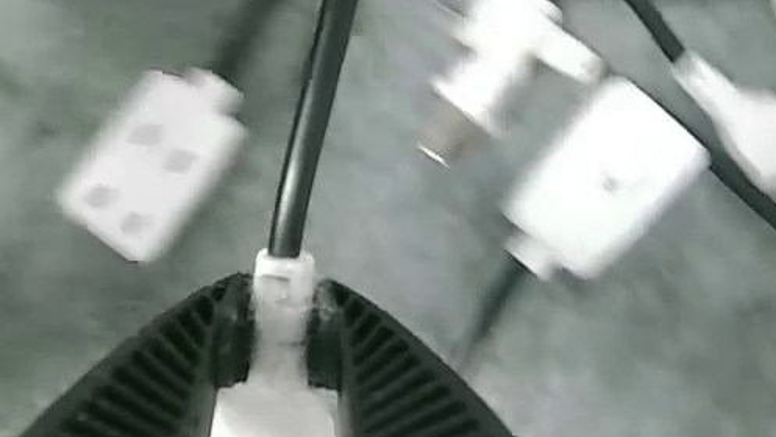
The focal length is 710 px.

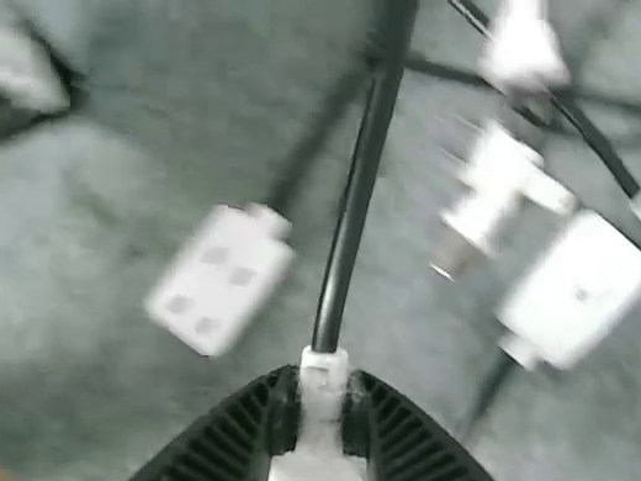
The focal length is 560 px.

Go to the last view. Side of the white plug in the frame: left.
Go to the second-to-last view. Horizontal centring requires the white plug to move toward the right.
